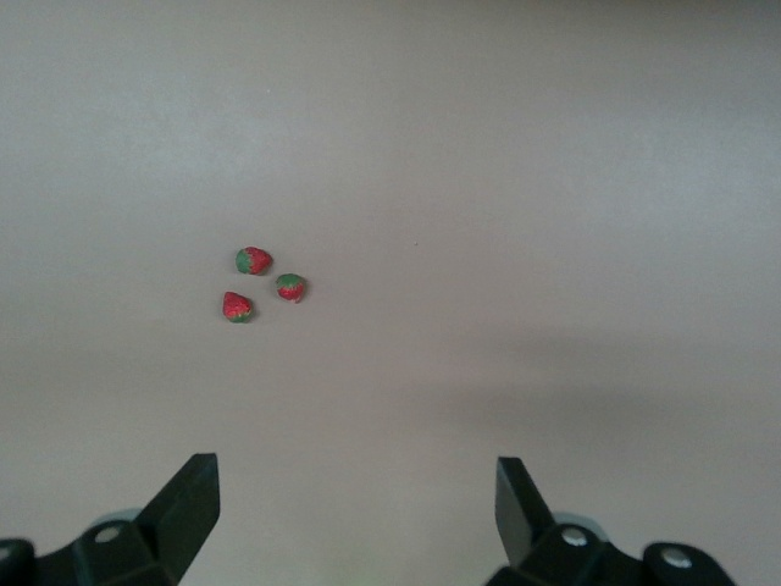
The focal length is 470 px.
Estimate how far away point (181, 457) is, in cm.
61.8
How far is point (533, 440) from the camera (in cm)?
61.8
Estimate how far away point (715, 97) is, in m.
0.545
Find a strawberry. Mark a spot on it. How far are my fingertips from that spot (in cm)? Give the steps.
Where the fingertips would meet: at (362, 466), depth ≈ 16.4 cm
Strawberry: at (253, 261), depth ≈ 54.6 cm
Forward = object depth − fingertip depth = 54.6 − 16.4 = 38.2 cm
Right of the fingertips ≈ -15.2 cm
Down from the fingertips ≈ -9.8 cm
Total distance = √(forward² + right² + down²) = √(38.2² + (-15.2)² + (-9.8)²) = 42.3 cm
